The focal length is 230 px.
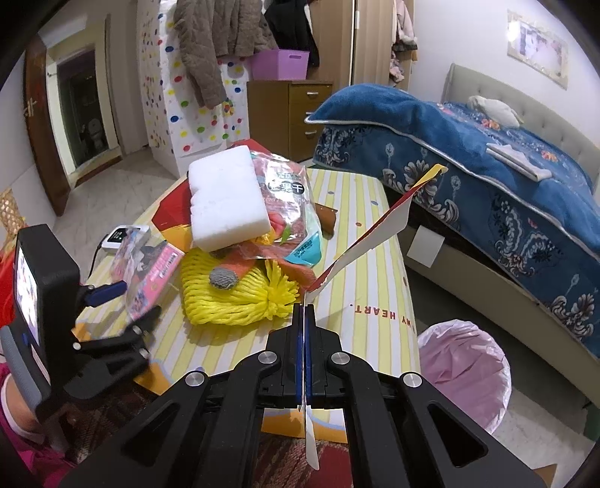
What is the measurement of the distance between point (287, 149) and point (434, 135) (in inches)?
47.15

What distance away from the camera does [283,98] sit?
119.7cm

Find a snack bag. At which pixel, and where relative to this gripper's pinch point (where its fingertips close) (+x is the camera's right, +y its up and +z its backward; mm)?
(289, 199), offset (-17, 99, -125)

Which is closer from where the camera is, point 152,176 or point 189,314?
point 189,314

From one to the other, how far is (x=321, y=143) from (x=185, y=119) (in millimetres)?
1089

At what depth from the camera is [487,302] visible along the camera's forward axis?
1.697 feet

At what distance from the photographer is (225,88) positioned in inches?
48.26

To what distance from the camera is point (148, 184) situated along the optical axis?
1.418 m

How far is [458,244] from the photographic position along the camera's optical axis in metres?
0.519

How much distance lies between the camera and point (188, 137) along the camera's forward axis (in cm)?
124.9

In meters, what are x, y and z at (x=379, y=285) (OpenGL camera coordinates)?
(0.092, -0.036, -0.265)

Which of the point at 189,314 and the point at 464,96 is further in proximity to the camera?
the point at 464,96

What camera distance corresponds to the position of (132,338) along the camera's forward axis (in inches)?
5.85

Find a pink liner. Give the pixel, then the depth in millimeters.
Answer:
(465, 368), 394 millimeters

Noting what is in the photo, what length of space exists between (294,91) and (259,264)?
1363 mm

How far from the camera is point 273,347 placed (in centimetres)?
8.8

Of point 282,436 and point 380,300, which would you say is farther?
point 380,300

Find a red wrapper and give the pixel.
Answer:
(375, 233)

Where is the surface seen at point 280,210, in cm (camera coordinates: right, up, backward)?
(-2.4, 4.9, -24.7)

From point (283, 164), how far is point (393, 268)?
0.195 meters
